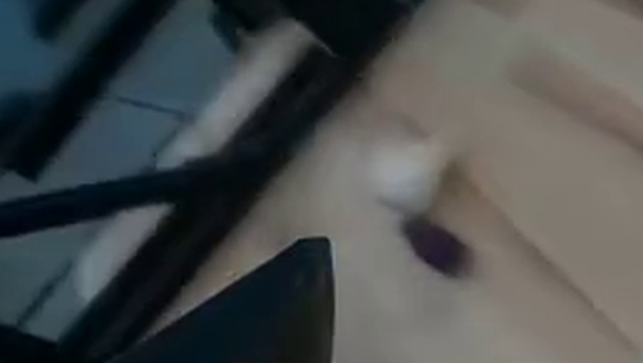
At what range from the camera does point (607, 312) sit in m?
0.38

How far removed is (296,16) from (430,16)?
0.10 meters

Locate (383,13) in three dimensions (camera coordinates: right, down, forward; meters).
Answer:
(0.049, -0.128, 0.615)

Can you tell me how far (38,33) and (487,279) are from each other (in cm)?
81.1

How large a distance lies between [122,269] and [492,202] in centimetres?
36.3

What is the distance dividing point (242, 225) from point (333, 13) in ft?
0.59

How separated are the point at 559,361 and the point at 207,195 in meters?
0.35

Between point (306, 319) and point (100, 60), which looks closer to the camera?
point (306, 319)

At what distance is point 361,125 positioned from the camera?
1.965 ft

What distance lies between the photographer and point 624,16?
0.46 meters

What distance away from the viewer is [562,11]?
49.8cm

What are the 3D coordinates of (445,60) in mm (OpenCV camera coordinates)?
(89, -85, 562)

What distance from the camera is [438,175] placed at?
49.3 centimetres

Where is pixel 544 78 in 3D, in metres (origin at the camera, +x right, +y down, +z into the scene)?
(0.137, -0.063, 0.481)

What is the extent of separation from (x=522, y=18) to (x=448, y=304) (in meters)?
0.20

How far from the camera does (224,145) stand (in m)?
0.68

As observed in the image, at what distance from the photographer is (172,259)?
0.66m

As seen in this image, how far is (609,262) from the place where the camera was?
1.272 feet

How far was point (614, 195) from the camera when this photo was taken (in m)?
0.40
